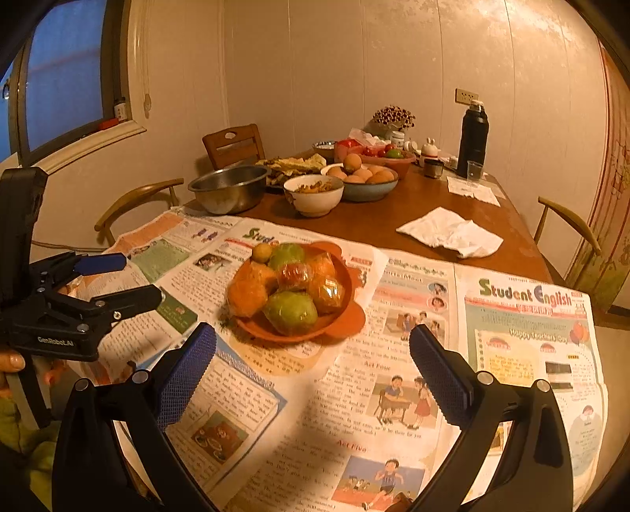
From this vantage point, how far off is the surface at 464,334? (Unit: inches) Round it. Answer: 8 inches.
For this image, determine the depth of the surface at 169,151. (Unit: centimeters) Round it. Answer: 99 centimeters.
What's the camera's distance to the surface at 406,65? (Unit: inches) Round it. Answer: 32 inches.
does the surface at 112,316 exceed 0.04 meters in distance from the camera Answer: Yes.
